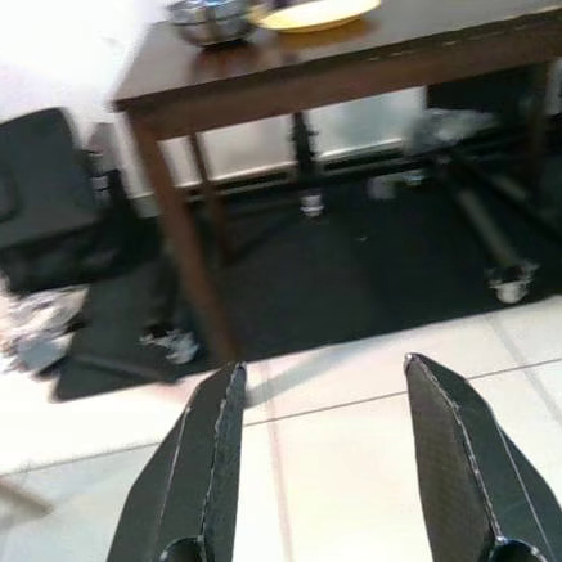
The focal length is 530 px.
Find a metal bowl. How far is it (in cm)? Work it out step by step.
Location: (211, 19)
Edges: (171, 23), (252, 23)
Span in pixels = 252 − 171 = 81 px
True span ≈ 12.6 cm
Depth = focal length × true span ÷ span in pixels = 530 × 12.6 ÷ 81 = 82.4 cm
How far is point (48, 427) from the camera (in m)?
1.089
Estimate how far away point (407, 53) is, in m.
0.675
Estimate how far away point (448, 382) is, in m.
0.095
